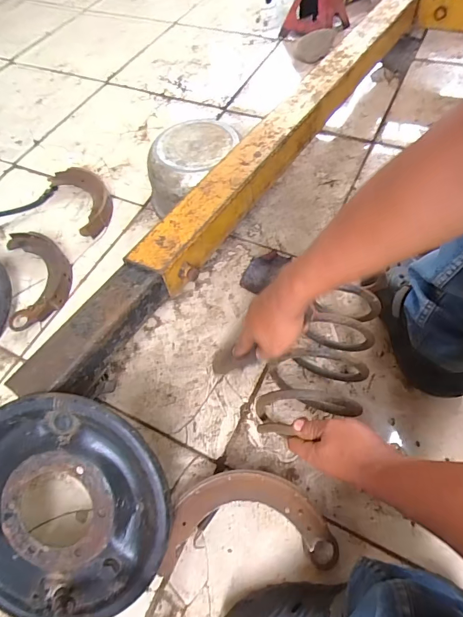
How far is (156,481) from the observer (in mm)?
425

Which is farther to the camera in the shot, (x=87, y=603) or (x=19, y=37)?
(x=19, y=37)

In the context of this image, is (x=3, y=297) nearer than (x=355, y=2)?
Yes

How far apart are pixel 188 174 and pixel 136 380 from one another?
1.232ft

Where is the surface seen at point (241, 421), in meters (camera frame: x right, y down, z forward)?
(0.015, 0.175, 0.573)

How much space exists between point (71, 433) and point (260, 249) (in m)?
0.473

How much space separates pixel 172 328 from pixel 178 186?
0.874 feet

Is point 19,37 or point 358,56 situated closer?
point 358,56

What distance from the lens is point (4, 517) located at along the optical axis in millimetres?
441

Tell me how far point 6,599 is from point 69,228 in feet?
2.097

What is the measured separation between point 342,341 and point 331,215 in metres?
0.296

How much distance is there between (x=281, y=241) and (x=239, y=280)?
12.7 centimetres

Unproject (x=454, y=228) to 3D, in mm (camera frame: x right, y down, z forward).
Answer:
(170, -61, 284)

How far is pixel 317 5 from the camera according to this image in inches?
45.42

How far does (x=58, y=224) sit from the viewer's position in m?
0.808

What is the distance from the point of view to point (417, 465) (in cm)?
31.5

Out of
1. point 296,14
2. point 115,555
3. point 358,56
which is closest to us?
point 115,555

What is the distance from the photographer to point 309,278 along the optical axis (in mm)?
349

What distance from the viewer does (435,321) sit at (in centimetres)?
49.2

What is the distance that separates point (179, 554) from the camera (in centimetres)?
49.0

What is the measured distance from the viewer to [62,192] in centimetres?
84.7

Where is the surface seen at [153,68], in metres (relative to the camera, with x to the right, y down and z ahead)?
(-0.228, -0.706, 1.093)

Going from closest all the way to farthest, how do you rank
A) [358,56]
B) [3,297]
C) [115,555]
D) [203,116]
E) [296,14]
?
[115,555]
[3,297]
[358,56]
[203,116]
[296,14]
